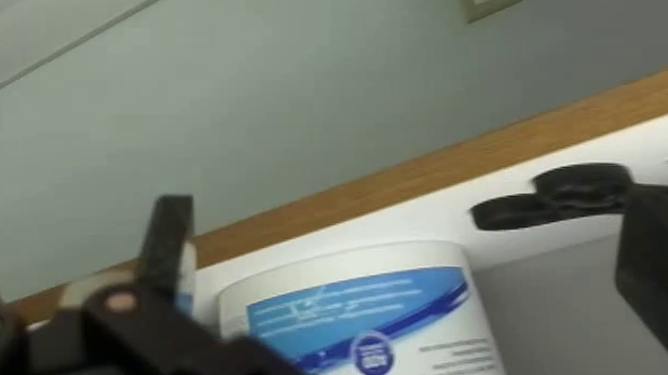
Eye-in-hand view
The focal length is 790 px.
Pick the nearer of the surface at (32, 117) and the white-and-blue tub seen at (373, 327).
white-and-blue tub seen at (373, 327)
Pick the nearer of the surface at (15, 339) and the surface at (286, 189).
surface at (15, 339)
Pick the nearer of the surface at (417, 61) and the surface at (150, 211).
surface at (417, 61)
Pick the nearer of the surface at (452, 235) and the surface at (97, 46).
surface at (452, 235)
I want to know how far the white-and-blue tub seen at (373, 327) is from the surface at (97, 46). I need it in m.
0.716
